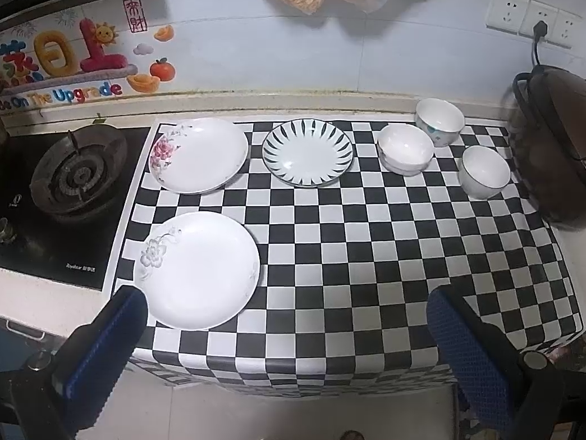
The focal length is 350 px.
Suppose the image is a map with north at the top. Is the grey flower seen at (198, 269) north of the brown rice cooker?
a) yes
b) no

b

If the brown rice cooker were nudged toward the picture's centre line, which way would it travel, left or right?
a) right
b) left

b

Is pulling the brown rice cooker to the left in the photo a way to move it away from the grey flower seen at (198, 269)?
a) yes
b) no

b

